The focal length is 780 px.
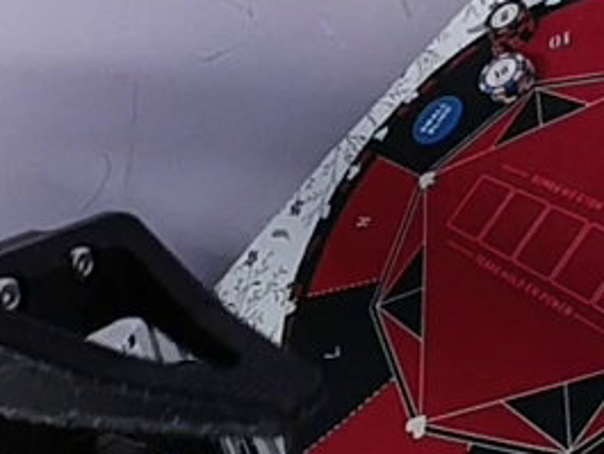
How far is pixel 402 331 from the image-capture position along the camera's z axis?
1.733ft

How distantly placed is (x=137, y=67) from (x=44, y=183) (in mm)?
142

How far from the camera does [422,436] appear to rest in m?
0.47

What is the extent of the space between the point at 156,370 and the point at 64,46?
1.968 feet

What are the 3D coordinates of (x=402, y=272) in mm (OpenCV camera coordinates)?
(73, 33, 560)

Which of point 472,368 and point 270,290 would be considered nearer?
point 472,368

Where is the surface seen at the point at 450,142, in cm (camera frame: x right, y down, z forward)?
(11.5, -6.6, 59.9)

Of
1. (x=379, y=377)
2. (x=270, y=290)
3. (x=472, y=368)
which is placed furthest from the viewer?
(x=270, y=290)

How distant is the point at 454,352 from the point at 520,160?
0.15 meters

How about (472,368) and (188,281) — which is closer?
(188,281)

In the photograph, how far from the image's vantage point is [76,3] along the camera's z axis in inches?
25.66

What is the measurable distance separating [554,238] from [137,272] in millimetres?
364

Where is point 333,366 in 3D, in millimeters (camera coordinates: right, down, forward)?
(23, 101, 563)

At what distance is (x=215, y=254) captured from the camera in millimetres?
811

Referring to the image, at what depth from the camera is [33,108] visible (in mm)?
681

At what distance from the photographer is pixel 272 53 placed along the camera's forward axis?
730 millimetres

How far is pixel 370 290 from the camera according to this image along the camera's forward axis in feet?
1.89

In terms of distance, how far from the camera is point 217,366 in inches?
5.64

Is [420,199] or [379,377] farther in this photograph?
[420,199]

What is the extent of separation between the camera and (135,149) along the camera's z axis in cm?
73.2

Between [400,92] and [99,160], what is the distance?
0.947ft

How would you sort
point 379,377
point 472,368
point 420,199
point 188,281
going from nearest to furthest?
point 188,281 < point 472,368 < point 379,377 < point 420,199

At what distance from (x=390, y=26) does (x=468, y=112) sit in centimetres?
19.0
